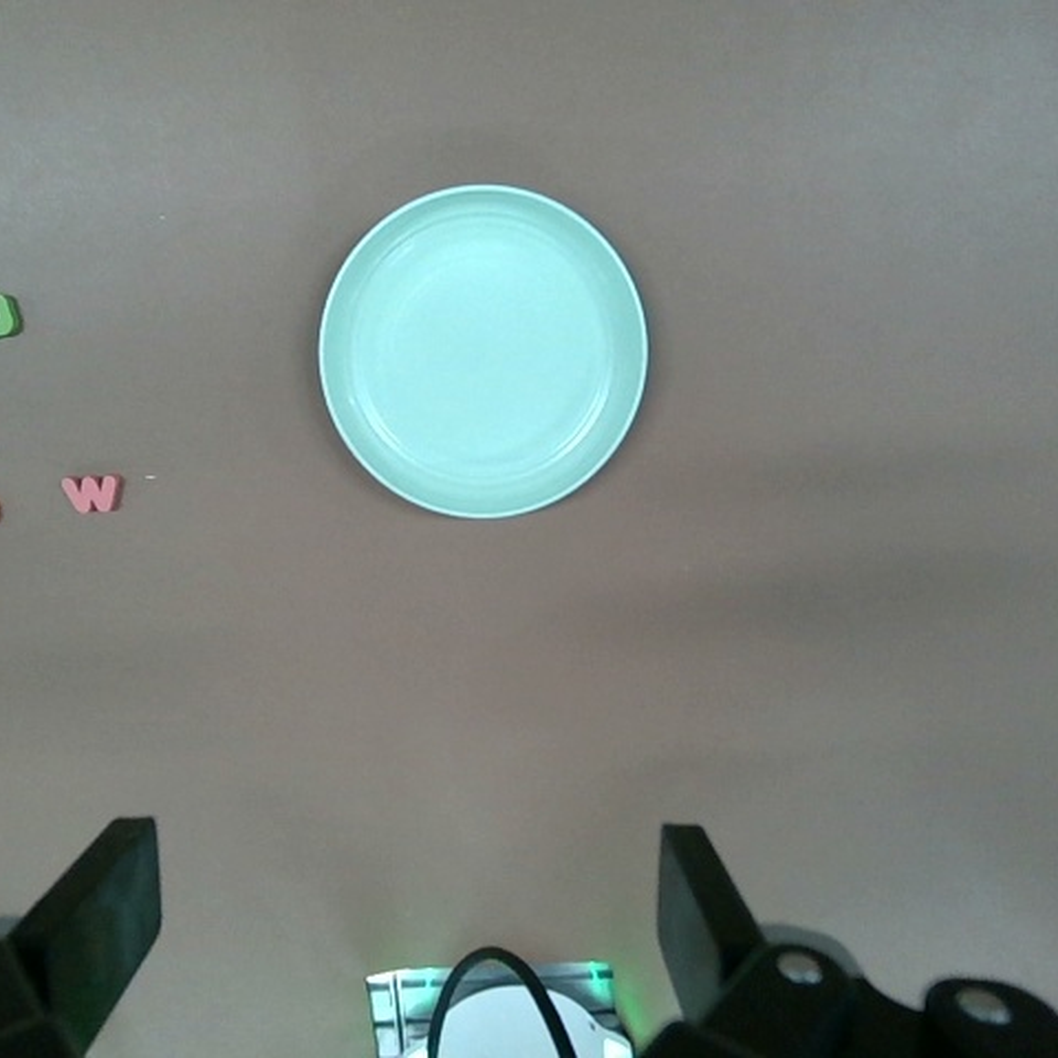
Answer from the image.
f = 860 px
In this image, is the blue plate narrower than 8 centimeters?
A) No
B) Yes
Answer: A
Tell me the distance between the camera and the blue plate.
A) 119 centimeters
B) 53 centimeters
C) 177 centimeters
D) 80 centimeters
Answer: B
